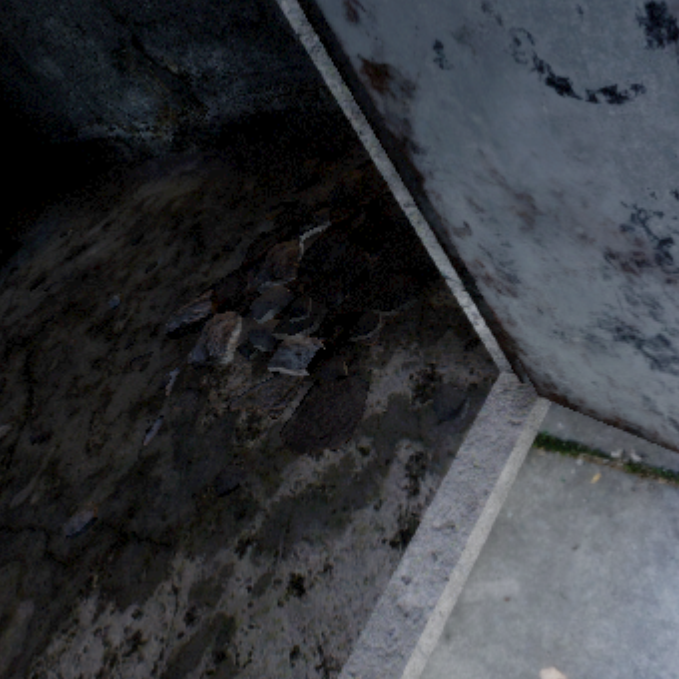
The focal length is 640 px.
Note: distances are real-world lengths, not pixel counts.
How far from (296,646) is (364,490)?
597 millimetres

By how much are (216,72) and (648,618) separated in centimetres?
476

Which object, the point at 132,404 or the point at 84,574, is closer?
the point at 84,574

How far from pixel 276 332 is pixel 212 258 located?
1.49 meters

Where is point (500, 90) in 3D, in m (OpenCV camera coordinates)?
(0.33, -0.51, 1.27)

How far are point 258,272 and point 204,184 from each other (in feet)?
6.80

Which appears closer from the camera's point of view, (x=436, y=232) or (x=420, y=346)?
(x=436, y=232)

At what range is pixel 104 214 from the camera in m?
6.56

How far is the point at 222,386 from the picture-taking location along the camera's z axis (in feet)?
11.5

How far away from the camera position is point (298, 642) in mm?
2297

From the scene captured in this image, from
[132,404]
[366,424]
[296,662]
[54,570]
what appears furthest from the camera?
[132,404]

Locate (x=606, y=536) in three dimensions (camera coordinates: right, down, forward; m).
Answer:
(0.85, 0.62, 2.07)

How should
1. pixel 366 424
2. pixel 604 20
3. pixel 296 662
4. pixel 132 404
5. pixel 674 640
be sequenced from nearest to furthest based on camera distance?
pixel 604 20, pixel 674 640, pixel 296 662, pixel 366 424, pixel 132 404

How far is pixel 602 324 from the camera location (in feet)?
5.62

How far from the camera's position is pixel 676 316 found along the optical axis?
4.82ft

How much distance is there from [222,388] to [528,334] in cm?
192

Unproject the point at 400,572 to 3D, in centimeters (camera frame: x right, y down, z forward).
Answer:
(21, 80, 226)

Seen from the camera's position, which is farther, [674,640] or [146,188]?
[146,188]

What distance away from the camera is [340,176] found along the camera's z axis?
4.23 m

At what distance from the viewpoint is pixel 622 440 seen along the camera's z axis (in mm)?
2243

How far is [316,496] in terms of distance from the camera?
2.67 metres

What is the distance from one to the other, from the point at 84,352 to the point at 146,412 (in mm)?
1241

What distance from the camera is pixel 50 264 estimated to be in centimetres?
640
